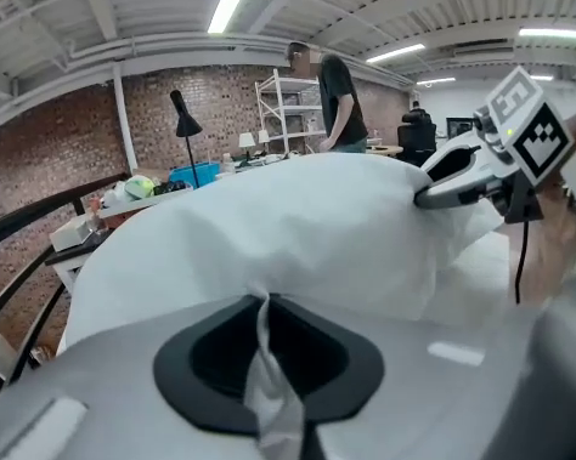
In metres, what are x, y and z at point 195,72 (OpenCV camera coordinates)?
(-1.326, -2.371, 1.924)

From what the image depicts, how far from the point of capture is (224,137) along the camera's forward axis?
2.548 meters

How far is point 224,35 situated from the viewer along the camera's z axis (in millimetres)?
1568

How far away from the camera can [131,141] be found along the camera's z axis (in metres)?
1.800

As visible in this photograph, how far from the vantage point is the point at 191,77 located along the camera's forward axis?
1926 mm

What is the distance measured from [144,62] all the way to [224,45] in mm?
1216

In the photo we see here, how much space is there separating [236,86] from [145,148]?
1.757 meters

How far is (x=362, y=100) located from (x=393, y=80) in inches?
76.66

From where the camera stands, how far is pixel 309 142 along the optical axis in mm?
3504

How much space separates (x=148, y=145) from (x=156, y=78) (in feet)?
3.365

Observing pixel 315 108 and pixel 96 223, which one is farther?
pixel 315 108

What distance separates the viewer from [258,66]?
2.400 metres

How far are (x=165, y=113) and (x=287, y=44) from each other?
2261mm

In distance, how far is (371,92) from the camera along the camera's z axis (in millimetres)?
4165

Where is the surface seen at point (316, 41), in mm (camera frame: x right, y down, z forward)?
(724, -3581, 2514)

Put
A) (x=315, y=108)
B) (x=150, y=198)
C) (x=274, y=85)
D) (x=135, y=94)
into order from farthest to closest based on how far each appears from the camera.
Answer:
(x=315, y=108), (x=274, y=85), (x=135, y=94), (x=150, y=198)

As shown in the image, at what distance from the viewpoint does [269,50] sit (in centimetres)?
229.9

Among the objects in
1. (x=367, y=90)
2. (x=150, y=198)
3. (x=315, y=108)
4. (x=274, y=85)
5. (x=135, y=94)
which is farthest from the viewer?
(x=367, y=90)

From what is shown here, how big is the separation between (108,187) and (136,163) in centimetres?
55.3

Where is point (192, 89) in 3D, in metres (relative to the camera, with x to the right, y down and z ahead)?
(-1.363, -2.092, 2.008)

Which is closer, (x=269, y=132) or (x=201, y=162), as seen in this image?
(x=201, y=162)

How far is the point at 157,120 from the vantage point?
190.2 centimetres
